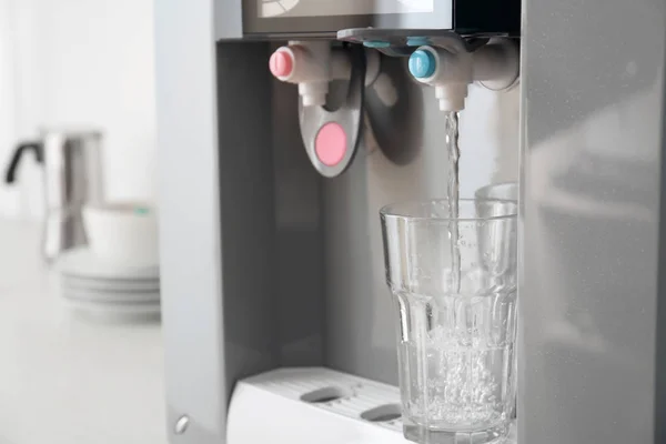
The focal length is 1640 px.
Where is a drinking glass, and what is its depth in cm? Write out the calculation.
Location: (507, 195)
Endpoints: (498, 184), (514, 417)
Size in the image = sqrt((514 - 498)^2 + (417 - 184)^2) = 234 px
Physical size ≈ 12.3 cm
Depth = focal length * physical size / size in the image = 1640 * 12.3 / 234 = 86.2 cm
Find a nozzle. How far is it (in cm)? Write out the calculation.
Location: (465, 70)
Endpoints: (413, 76), (518, 63)
Size in the image = sqrt((518 - 413)^2 + (76 - 63)^2) = 106 px
Physical size ≈ 5.3 cm
Depth = focal length * physical size / size in the image = 1640 * 5.3 / 106 = 82.0 cm
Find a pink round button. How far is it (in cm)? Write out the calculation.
Location: (330, 143)
Endpoints: (329, 165), (332, 122)
Size in the image = sqrt((332 - 329)^2 + (165 - 122)^2) = 43 px
Physical size ≈ 2.4 cm
Depth = focal length * physical size / size in the image = 1640 * 2.4 / 43 = 91.5 cm
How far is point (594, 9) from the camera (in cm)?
71.3
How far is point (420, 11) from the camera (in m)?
0.787
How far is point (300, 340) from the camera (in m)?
0.973
